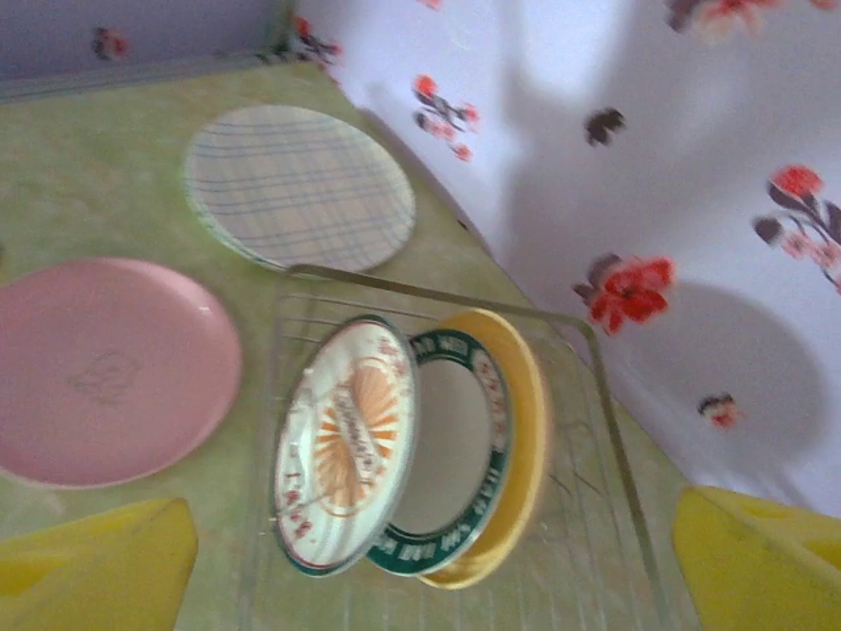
Operator: In a top-bottom mirrored copy of this photo, which side shows the pink plate at <121, 355>, right or left?
Robot: Left
Operator: Seen through the back of a slide of this image, which side holds the pink plate at <121, 355>, right or left?
Robot: Right
